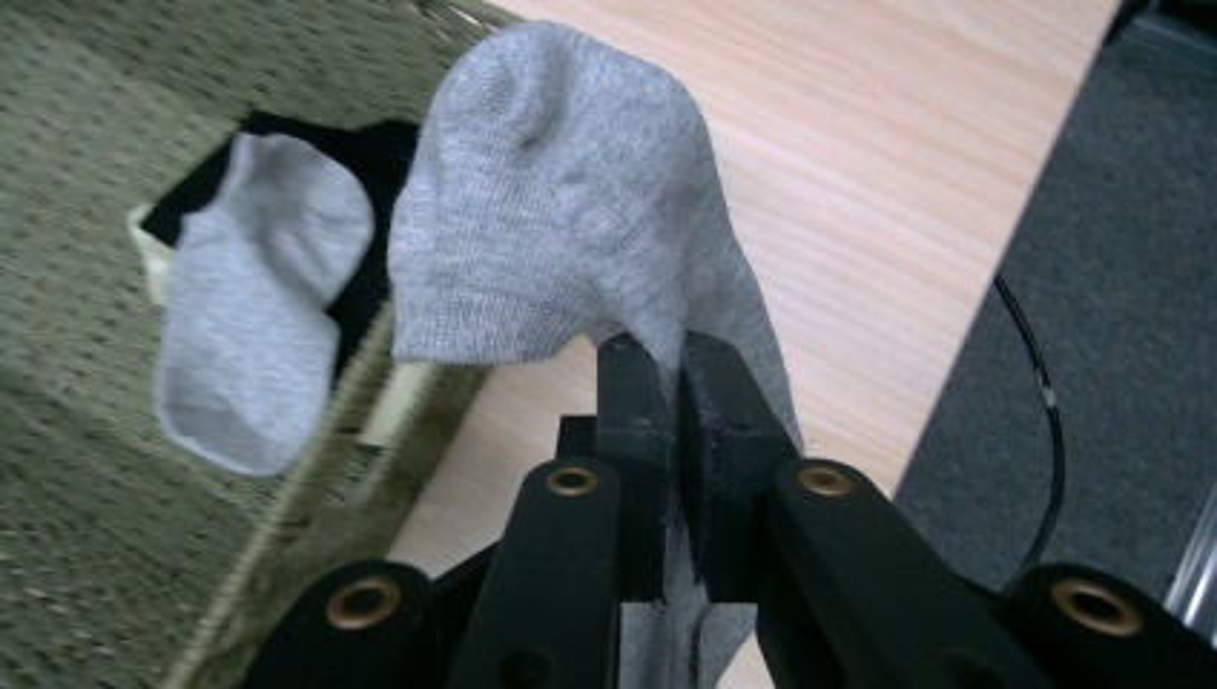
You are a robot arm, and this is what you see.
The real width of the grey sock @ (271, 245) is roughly 2.8 in.
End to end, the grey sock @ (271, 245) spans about 5.5 in.
